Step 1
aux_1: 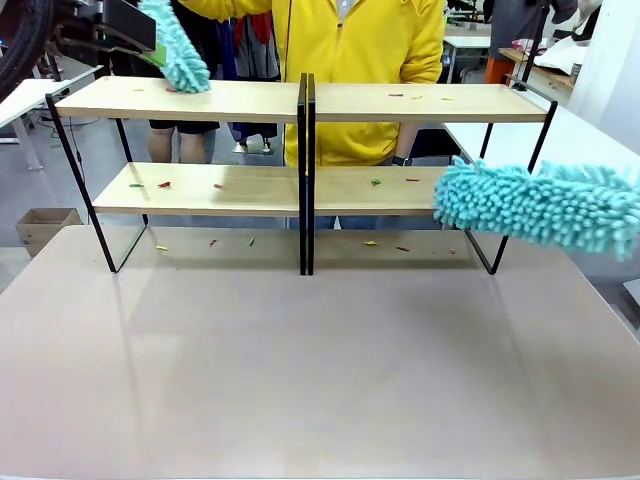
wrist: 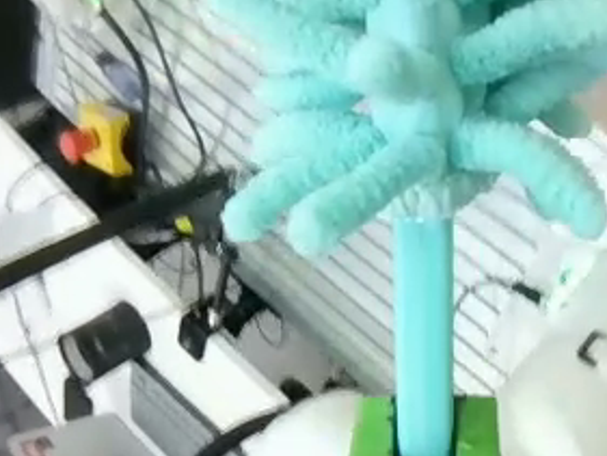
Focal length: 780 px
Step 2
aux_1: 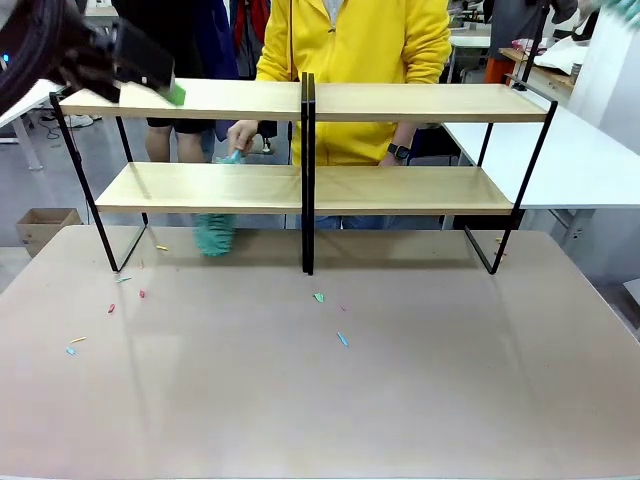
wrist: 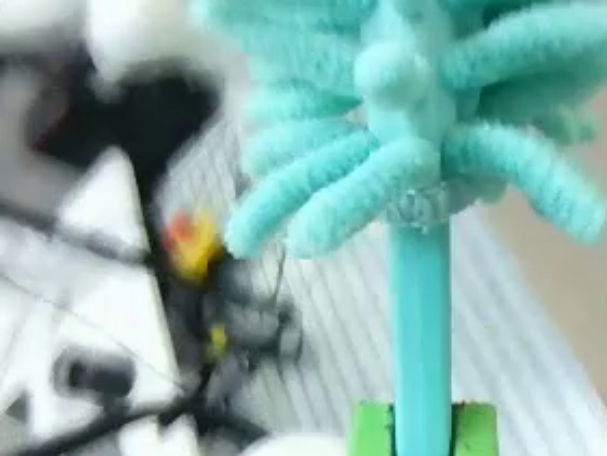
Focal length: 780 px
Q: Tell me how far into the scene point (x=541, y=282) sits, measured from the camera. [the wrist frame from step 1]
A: About 68.5 centimetres.
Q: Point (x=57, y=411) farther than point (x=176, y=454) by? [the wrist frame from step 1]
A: About 30.7 centimetres.
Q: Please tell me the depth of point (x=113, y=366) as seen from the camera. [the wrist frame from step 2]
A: About 109.5 centimetres.
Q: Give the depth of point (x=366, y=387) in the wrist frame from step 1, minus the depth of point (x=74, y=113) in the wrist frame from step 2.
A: -153.8 centimetres.
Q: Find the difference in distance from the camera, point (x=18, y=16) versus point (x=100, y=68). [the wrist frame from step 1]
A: About 118.9 centimetres.
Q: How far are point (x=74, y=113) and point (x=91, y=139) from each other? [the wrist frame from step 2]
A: About 11.8 centimetres.
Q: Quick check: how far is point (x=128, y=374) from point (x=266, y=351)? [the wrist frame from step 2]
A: About 21.6 centimetres.
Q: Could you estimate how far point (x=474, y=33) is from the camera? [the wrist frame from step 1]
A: About 10.6 centimetres.
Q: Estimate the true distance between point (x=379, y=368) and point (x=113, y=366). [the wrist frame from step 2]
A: About 40.5 centimetres.
